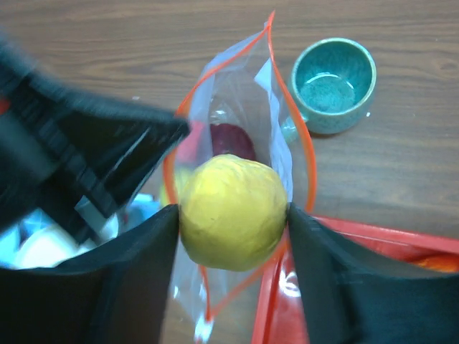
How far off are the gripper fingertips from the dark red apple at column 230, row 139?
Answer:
18.7 centimetres
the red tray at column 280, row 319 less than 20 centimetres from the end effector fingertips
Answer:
no
